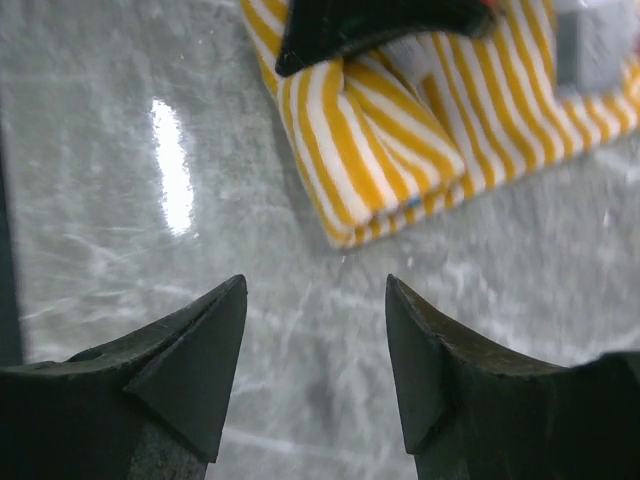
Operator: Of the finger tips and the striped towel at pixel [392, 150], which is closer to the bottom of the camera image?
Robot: the finger tips
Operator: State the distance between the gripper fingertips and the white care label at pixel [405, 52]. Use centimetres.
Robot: 19.1 centimetres
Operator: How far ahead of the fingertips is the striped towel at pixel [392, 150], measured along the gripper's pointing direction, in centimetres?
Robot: 10.5 centimetres
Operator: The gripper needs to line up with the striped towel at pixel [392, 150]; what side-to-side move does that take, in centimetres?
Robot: right by 4.2 centimetres
